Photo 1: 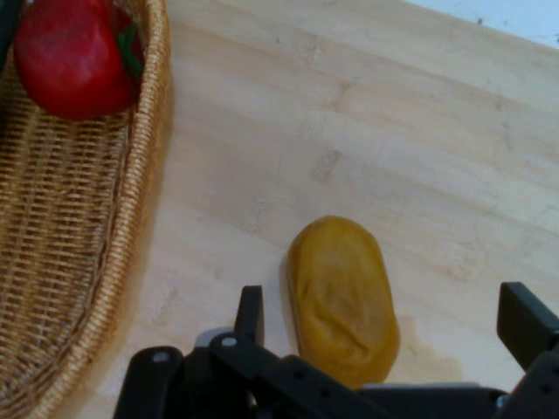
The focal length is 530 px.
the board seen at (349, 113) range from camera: 34.1cm
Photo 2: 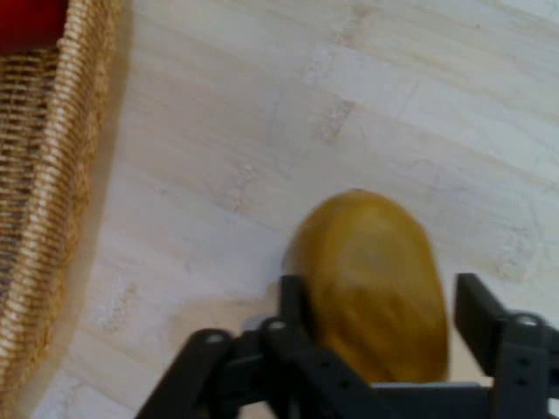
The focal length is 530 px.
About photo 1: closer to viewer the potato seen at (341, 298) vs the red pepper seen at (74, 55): the potato
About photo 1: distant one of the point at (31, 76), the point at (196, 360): the point at (31, 76)
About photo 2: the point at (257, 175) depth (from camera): 24.7cm
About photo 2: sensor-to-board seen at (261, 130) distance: 25.2cm
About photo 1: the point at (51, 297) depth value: 32.1cm
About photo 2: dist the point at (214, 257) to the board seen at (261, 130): 6.4cm
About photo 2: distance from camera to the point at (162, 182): 25.1cm
